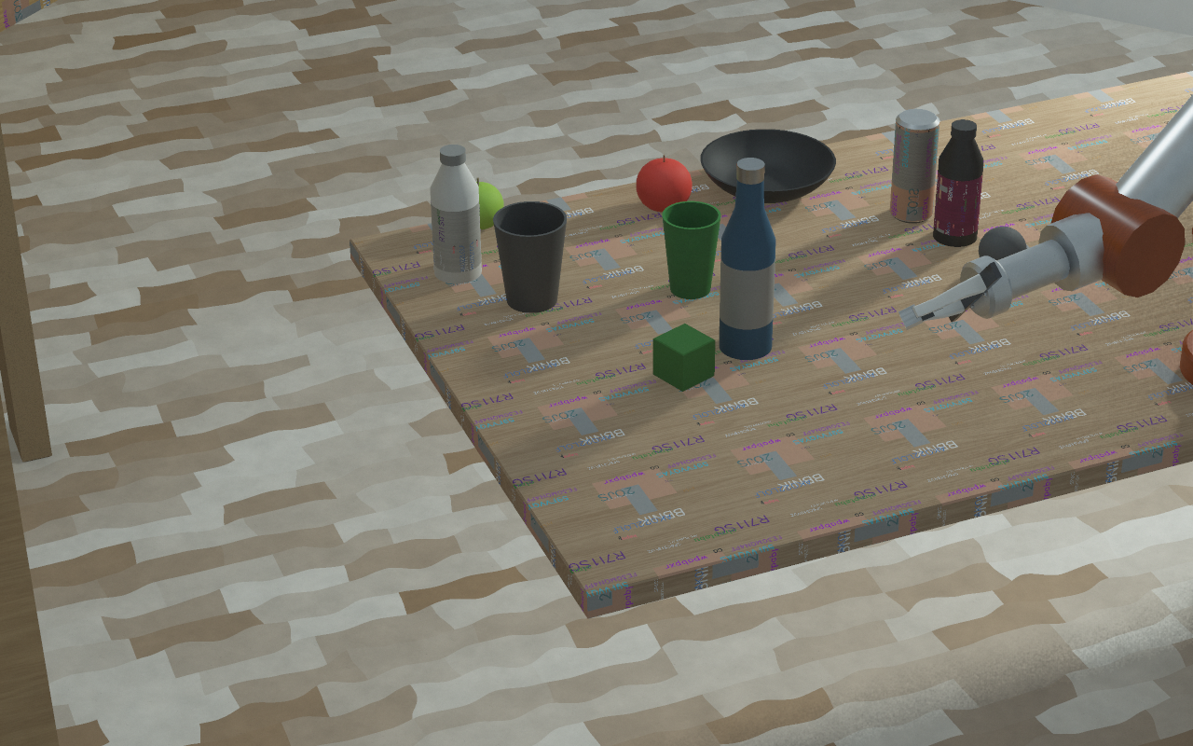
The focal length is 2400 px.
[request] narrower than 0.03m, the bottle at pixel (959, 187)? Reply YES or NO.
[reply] NO
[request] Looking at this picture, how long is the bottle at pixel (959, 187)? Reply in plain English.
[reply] In the real world, the longest dimension of the bottle at pixel (959, 187) is about 0.16m.
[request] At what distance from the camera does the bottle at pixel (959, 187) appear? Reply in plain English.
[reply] The distance between the lens and the bottle at pixel (959, 187) is 2.86m.
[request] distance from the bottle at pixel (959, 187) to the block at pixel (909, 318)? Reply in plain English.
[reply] The distance separating the bottle at pixel (959, 187) and the block at pixel (909, 318) is roughly 0.58m.
